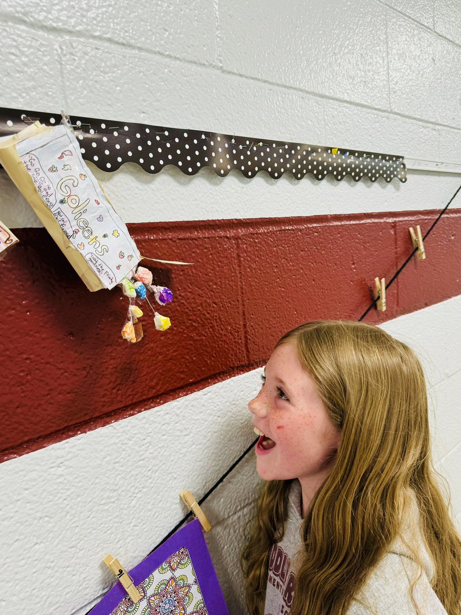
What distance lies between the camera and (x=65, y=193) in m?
0.53

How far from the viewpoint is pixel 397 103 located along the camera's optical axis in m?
1.20

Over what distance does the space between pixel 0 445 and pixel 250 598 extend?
0.67 meters

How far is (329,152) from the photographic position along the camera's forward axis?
1.00 m

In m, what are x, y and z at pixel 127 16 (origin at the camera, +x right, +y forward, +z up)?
(-0.16, 0.65, 0.46)

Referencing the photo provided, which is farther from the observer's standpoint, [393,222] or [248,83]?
[393,222]

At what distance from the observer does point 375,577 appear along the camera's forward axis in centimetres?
69

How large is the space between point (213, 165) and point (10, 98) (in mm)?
342

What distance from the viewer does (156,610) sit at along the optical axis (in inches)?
28.9

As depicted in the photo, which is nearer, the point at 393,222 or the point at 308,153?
the point at 308,153

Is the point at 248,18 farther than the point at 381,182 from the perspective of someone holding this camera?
No

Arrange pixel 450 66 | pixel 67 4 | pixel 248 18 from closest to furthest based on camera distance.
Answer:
pixel 67 4, pixel 248 18, pixel 450 66

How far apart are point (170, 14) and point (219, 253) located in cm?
41

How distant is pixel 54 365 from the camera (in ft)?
2.02

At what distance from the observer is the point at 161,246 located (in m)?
0.72

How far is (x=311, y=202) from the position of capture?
988 millimetres

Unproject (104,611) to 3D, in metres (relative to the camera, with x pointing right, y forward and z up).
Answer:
(-0.20, 0.66, -0.49)

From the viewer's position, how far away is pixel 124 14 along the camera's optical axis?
2.12 ft

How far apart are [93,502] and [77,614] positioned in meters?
0.18

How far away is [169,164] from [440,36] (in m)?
1.21

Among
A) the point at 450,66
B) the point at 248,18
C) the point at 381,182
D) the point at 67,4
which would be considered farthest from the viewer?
the point at 450,66

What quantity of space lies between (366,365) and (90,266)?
0.49 m

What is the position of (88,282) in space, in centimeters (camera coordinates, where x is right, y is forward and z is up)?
(-20, 57, 4)
